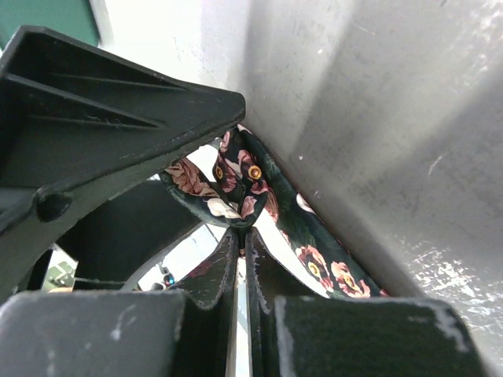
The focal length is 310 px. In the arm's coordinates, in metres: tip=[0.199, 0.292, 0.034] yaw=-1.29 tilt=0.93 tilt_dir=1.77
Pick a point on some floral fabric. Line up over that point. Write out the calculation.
Floral fabric: pixel (252, 184)
Where the gripper would land: (271, 216)
Offset right in the picture ≈ -0.010 m
Offset up in the picture ≈ 0.017 m
Picture right, in the arm's axes = (cos(yaw), sin(yaw)) = (cos(-1.29), sin(-1.29)) = (0.277, -0.961)
Picture up, in the arm's axes = (-sin(yaw), cos(yaw)) = (0.961, 0.277)
Move = offset right * picture right + offset up * picture up = -0.010 * (0.277, -0.961) + 0.017 * (0.961, 0.277) = (0.014, 0.014) m
Target = tip + move = (0.199, 0.292) + (0.014, 0.014) = (0.213, 0.306) m
Length of the move = sqrt(0.014^2 + 0.014^2) = 0.01980 m
Lined up already (within 0.02 m)? 0.01980 < 0.02, so yes
